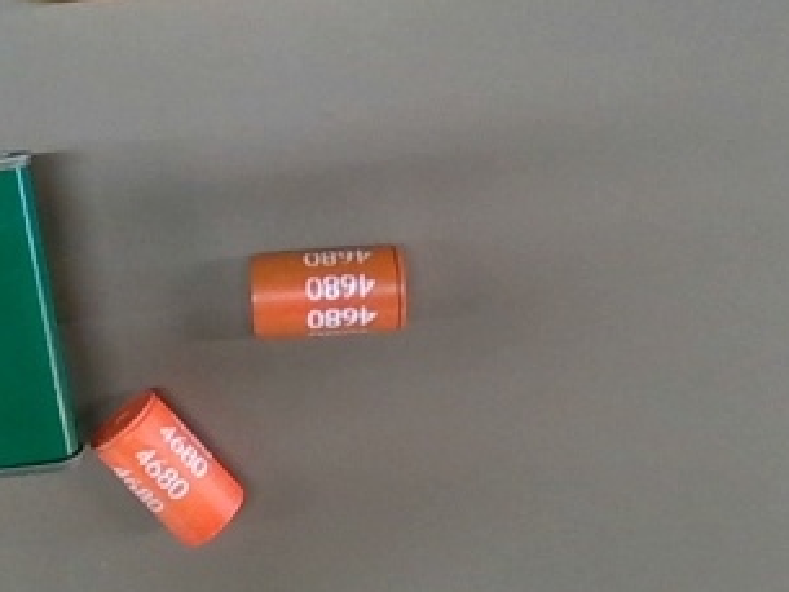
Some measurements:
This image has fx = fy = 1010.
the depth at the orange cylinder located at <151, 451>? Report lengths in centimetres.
54.1 cm.
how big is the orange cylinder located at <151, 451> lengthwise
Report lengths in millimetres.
87 mm.
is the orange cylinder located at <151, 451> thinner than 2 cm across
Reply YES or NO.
NO.
